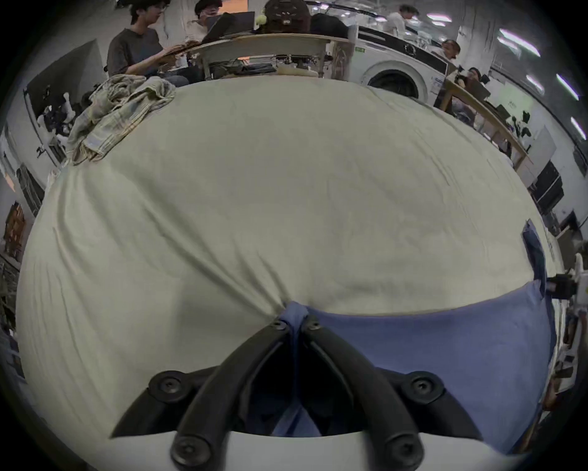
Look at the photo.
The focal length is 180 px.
Operator: Depth to the point at (286, 116), please. Tell me briefly.
Robot: Maybe 212 mm.
Operator: Distance of the point at (260, 83) from camera < 200 mm? (yes/no)
Robot: No
Operator: The point at (178, 103) is it farther from camera than the point at (317, 181)? (yes/no)
Robot: Yes
Operator: I want to know how far the point at (284, 163) is from the camera. Answer in a sentence.
Robot: I'd say 157 mm.
Operator: Please compute the straight-line distance between the point at (317, 181) and the point at (178, 103). Tell me briefly.
Robot: Roughly 404 mm.
Operator: Farther one, the point at (273, 92) or the point at (221, 124)? Tell me briefly.
Robot: The point at (273, 92).
